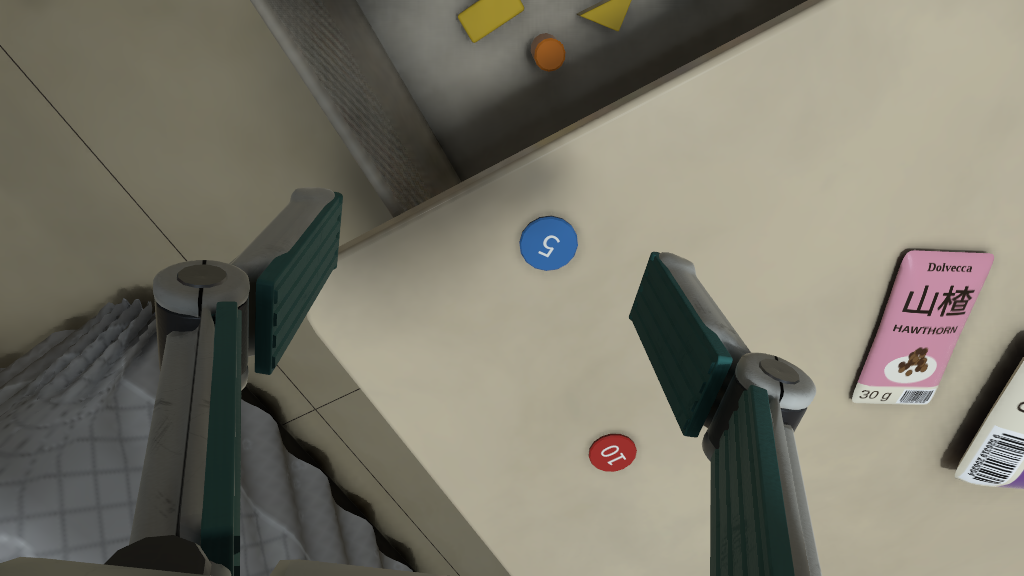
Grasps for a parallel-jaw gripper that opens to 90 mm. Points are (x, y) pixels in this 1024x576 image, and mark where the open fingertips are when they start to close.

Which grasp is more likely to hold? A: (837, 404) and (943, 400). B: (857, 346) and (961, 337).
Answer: B

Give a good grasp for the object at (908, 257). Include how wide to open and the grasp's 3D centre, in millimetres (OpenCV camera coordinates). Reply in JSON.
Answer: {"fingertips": [[858, 332], [969, 333]], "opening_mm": 77, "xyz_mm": [272, 30, 404]}

